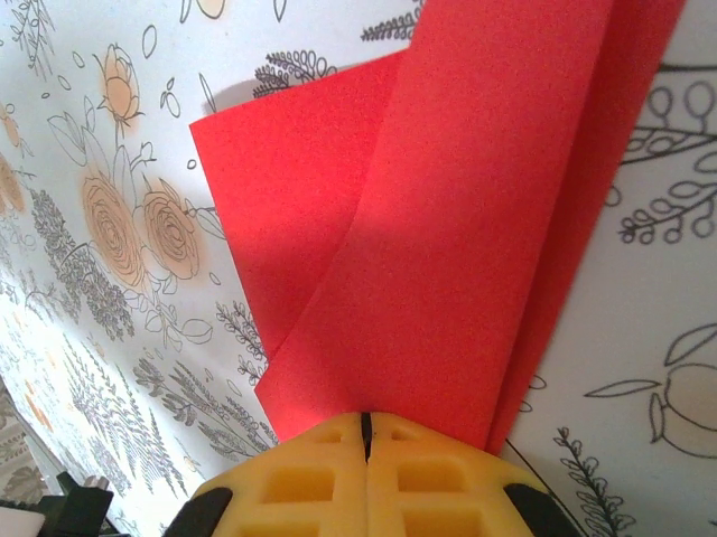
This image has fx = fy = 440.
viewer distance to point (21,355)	37.7 cm
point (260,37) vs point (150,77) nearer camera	Point (260,37)
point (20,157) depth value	18.2 cm
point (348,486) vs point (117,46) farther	Point (117,46)
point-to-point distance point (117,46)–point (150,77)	1.5 cm
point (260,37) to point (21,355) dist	42.8 cm
